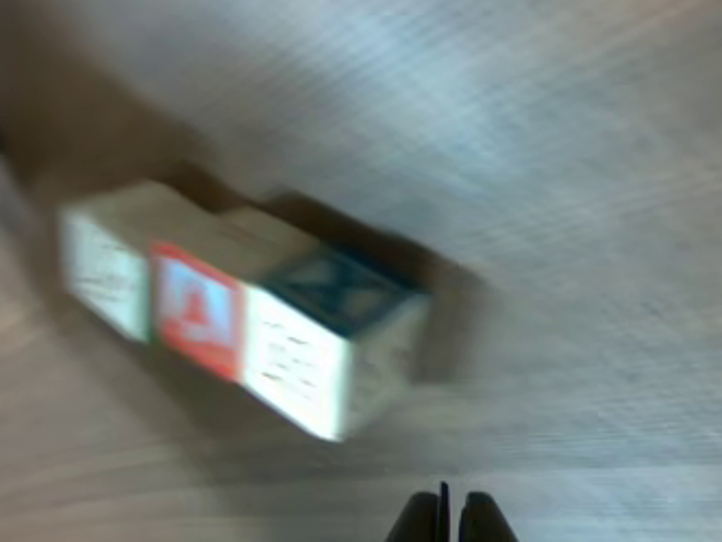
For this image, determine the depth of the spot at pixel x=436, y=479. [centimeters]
approximately 19.0 centimeters

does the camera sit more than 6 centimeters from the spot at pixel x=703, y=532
yes

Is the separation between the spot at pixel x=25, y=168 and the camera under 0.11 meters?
no

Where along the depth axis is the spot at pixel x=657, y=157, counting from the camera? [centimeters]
approximately 12.2 centimeters

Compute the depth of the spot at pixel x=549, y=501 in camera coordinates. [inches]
approximately 6.6 inches

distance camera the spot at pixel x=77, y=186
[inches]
approximately 10.1 inches

